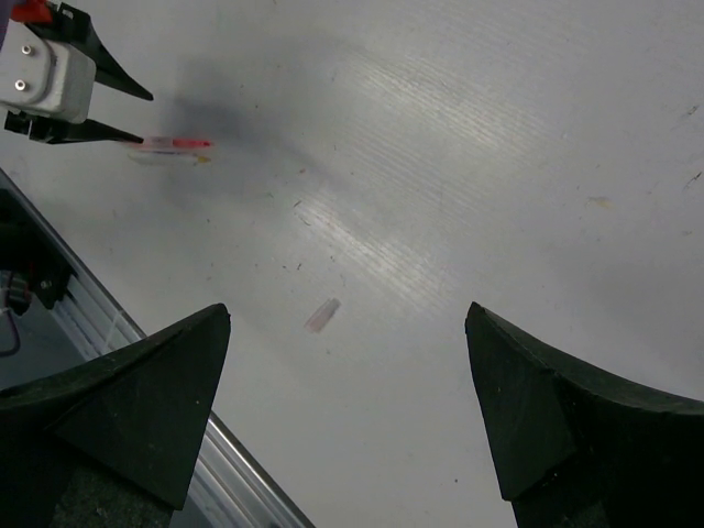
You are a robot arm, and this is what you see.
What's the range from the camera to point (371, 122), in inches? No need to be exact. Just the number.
13

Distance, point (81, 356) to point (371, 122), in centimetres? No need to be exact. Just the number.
47

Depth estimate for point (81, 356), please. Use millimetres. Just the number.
532

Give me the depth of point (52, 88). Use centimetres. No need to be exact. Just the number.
25

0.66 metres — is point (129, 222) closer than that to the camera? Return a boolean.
true

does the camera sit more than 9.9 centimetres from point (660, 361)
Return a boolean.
true

